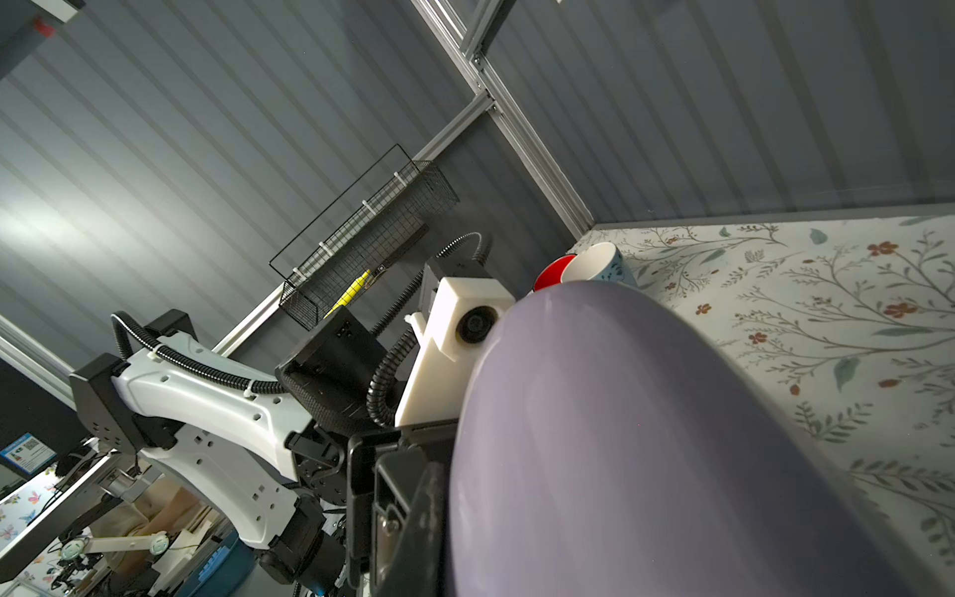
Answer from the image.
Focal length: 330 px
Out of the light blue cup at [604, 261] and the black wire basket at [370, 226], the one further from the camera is the black wire basket.
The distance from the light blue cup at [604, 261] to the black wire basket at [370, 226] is 19 inches.
